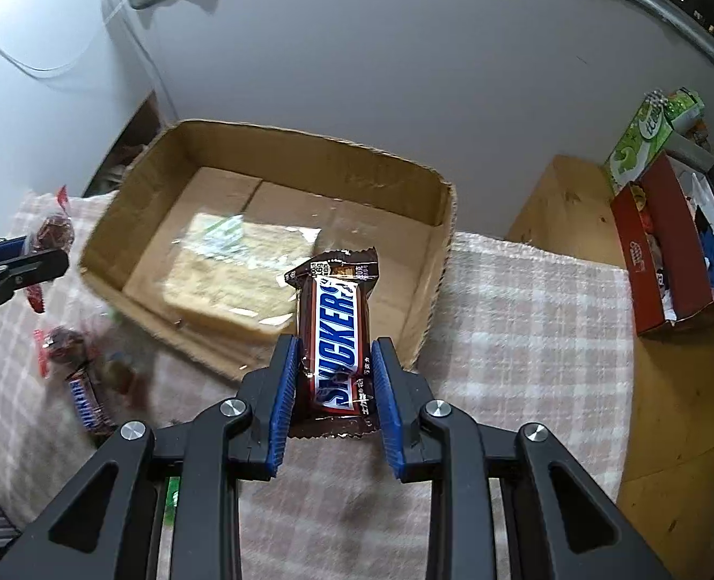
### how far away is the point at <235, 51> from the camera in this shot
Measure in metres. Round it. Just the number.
0.50

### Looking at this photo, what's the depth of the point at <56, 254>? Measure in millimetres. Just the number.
134

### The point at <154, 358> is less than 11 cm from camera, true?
no

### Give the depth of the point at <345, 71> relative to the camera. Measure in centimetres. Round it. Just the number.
53

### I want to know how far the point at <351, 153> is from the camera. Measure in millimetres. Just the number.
228

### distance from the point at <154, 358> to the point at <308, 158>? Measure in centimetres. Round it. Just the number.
21

